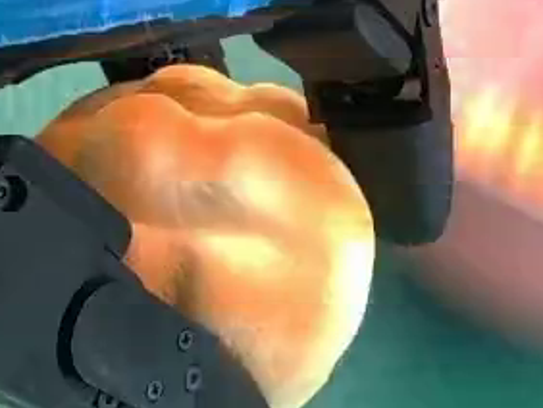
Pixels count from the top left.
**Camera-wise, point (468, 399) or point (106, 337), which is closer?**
point (106, 337)

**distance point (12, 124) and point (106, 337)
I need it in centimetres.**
26.6 centimeters

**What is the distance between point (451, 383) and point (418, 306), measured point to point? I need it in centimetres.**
3.3 centimeters

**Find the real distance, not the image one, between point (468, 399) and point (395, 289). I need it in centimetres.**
5.0 centimeters

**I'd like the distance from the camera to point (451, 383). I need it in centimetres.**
26.0 centimeters

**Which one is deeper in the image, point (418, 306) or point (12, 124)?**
point (12, 124)

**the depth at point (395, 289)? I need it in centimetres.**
28.9 centimeters

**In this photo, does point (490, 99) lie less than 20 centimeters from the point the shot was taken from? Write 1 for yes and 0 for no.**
0

